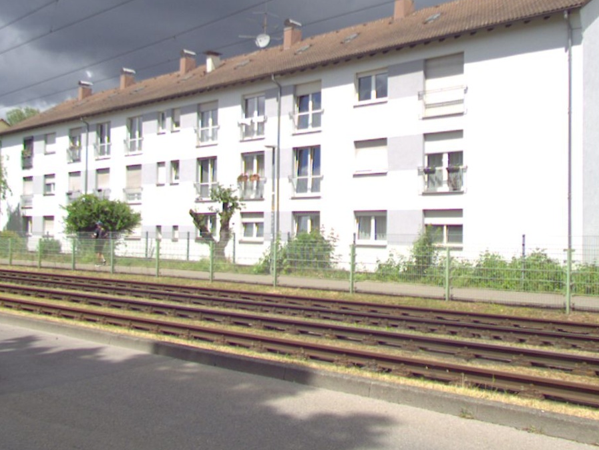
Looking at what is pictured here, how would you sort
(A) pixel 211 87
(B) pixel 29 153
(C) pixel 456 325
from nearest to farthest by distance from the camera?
(C) pixel 456 325
(A) pixel 211 87
(B) pixel 29 153

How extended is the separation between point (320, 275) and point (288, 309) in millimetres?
6868

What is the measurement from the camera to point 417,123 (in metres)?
24.9

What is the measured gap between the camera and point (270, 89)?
30398mm

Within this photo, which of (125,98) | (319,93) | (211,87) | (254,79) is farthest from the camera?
(125,98)

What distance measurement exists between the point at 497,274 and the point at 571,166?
6655 millimetres

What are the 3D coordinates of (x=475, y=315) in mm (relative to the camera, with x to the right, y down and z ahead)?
(3144, 1563, 11879)

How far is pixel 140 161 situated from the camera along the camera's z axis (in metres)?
37.7

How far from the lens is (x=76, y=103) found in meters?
52.8

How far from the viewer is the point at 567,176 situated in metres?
21.0

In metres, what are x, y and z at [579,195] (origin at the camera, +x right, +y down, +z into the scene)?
(8.78, -0.89, 20.71)

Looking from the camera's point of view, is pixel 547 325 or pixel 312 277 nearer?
pixel 547 325

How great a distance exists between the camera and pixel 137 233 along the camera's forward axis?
38.1 metres

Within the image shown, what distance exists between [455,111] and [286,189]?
8.71 meters

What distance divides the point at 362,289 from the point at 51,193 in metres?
34.8

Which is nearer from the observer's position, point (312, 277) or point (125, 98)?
point (312, 277)

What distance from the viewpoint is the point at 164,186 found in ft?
118

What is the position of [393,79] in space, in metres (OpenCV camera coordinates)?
(3.65, -5.47, 25.59)

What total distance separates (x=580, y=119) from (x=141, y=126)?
27.1 metres

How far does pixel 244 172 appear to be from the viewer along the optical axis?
32.0 metres

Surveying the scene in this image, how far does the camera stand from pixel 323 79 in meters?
28.2

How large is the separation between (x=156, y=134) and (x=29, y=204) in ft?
51.6

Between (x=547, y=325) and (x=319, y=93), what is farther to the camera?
(x=319, y=93)
